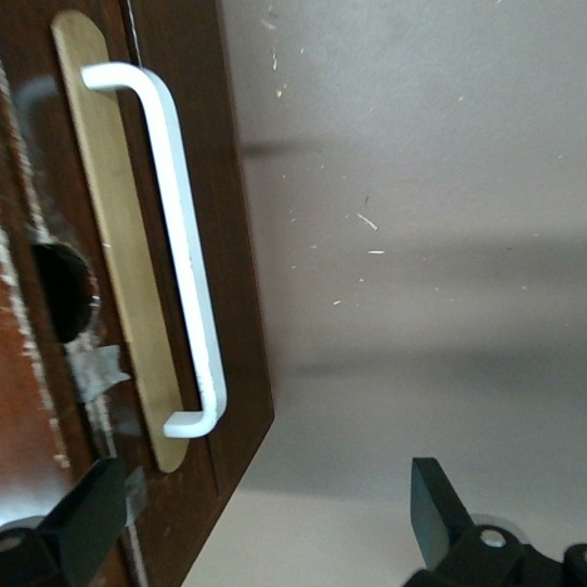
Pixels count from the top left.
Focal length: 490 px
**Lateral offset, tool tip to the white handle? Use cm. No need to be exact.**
Left 6 cm

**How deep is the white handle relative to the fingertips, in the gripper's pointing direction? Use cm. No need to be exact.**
3 cm

